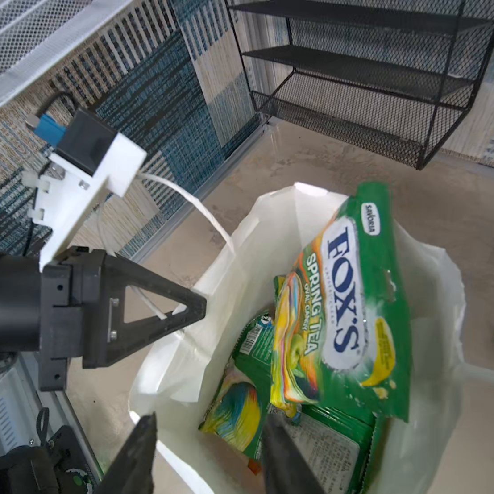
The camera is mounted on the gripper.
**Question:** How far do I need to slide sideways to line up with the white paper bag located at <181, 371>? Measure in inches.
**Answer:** Roughly 0.8 inches left for the white paper bag located at <181, 371>.

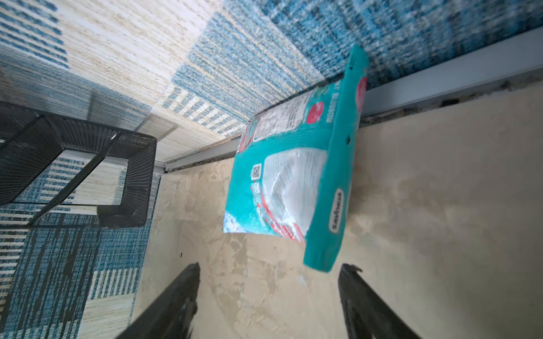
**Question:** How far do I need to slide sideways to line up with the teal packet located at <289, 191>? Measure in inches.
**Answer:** Roughly 0.5 inches right for the teal packet located at <289, 191>.

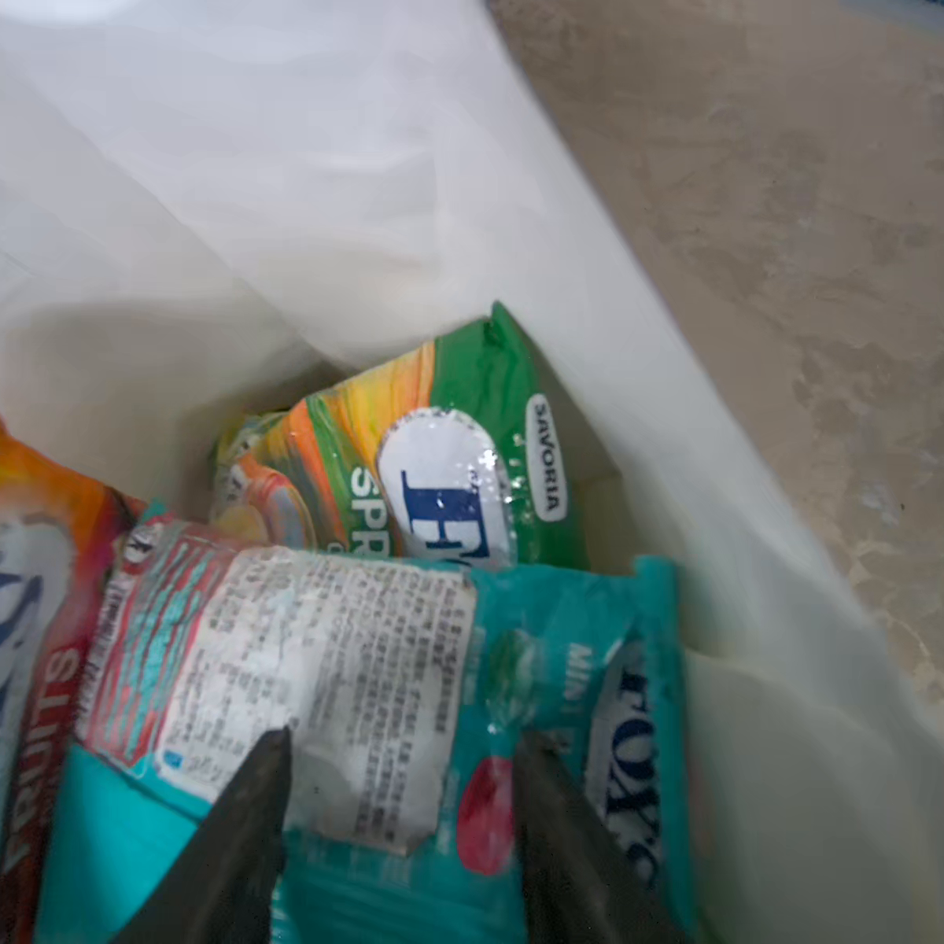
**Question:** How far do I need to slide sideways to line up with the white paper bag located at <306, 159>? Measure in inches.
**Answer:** Roughly 0.8 inches left for the white paper bag located at <306, 159>.

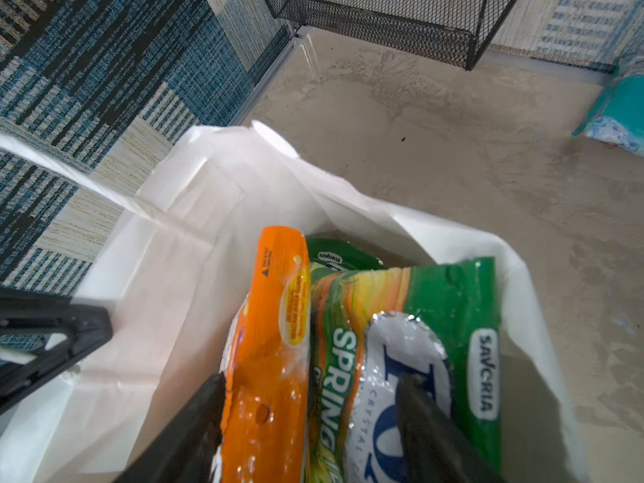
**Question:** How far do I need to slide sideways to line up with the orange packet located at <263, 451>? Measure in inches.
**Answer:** Roughly 0.6 inches left for the orange packet located at <263, 451>.

